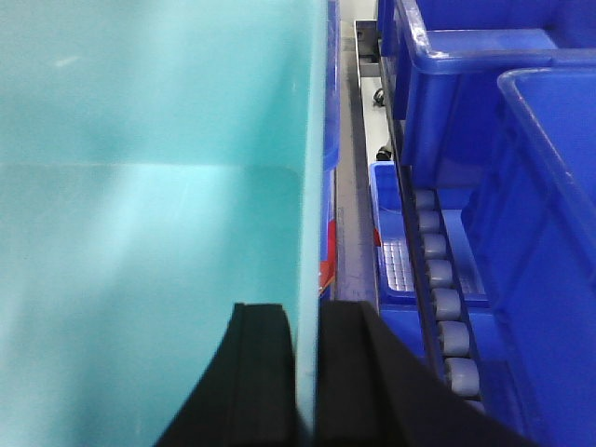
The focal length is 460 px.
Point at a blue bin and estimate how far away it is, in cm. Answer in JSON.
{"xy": [528, 218], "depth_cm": 34.6}
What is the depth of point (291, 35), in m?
0.22
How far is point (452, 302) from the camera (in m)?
0.43
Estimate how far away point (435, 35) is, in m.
0.81
